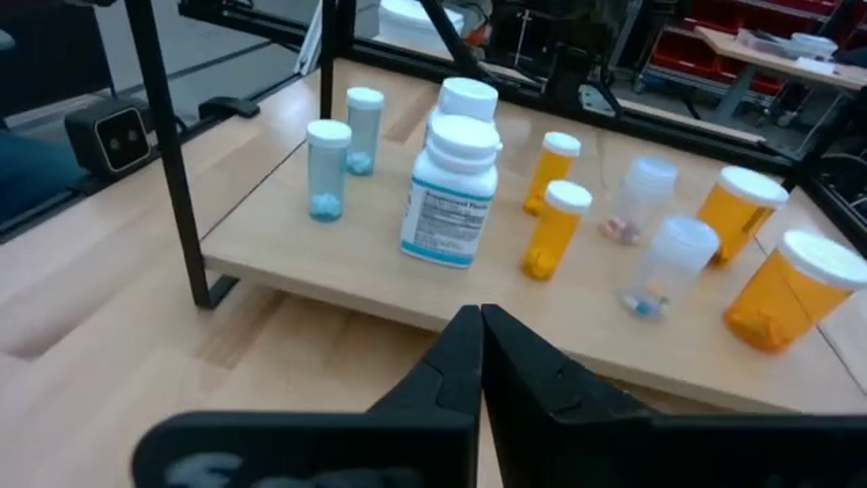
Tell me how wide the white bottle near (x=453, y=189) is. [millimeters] 46 mm.
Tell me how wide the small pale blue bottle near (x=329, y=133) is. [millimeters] 22 mm.
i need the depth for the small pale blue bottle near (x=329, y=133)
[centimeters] 25.7 cm.
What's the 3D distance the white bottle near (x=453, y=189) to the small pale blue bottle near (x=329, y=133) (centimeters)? 8.2 cm.
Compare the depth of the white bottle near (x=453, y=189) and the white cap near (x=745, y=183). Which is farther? The white cap.
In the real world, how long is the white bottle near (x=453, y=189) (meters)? 0.088 m.
